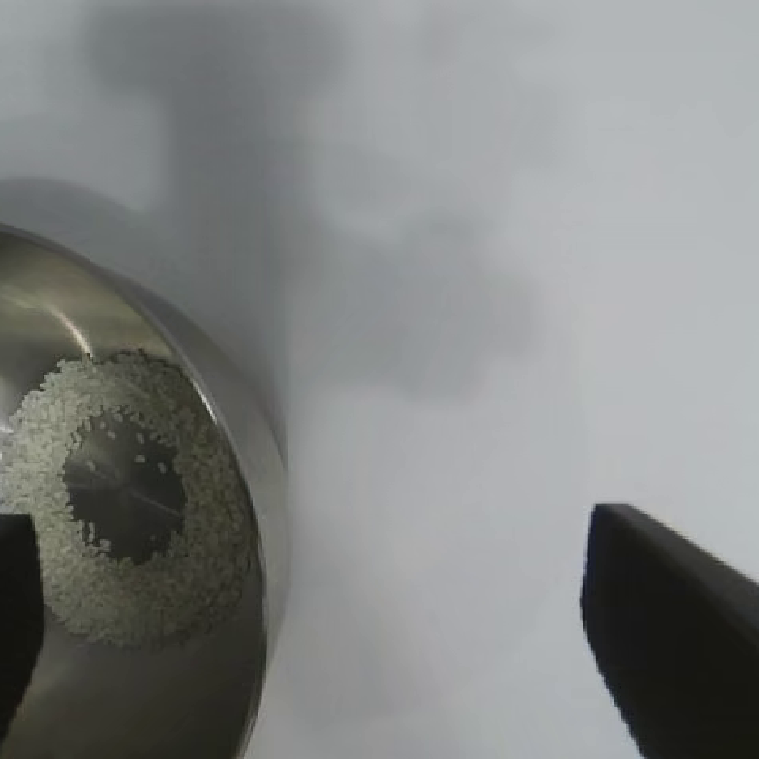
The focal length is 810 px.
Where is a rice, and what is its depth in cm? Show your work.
Location: (108, 600)
Edge pixels: (57, 364), (190, 635)
Apparent size = sqrt((190 - 57)^2 + (635 - 364)^2) = 302 px
Physical size: about 12.3 cm
Distance = focal length * physical size / apparent size = 810 * 12.3 / 302 = 33.0 cm
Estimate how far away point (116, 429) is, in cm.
33.8
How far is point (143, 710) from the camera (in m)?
0.303
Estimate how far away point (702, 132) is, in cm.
27.1
